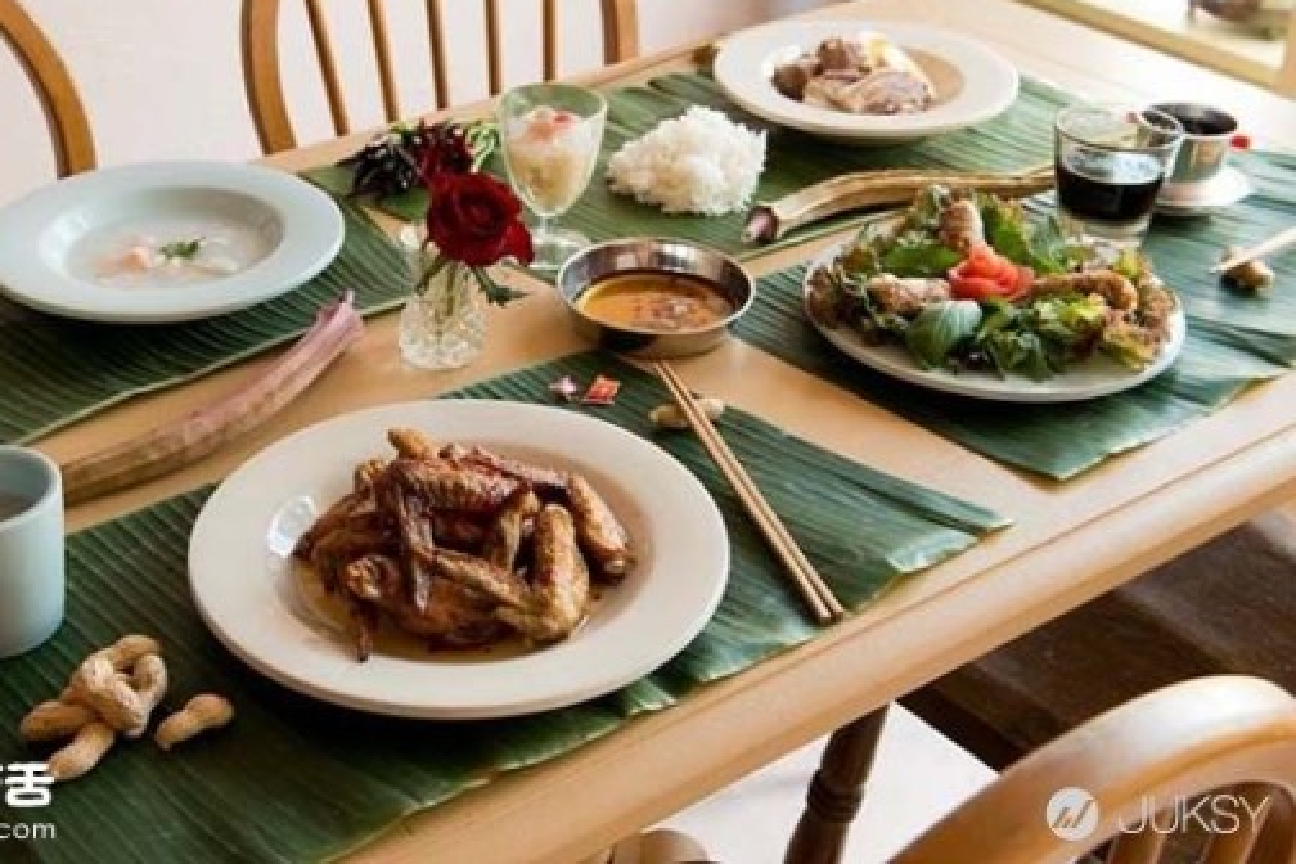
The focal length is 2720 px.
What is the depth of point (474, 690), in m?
1.234
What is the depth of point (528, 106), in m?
1.639
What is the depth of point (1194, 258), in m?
1.682
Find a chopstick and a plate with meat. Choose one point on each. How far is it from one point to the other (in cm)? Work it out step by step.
Chopstick: pixel (754, 502), depth: about 139.2 cm
Plate with meat: pixel (456, 561), depth: about 128.4 cm
Gap in the image plane: about 15.2 cm
Depth gap = 139.2 - 128.4 = 10.8 cm
Total distance = sqrt(gap in the image plane^2 + depth gap^2) = sqrt(15.2^2 + 10.8^2) = 18.6 cm
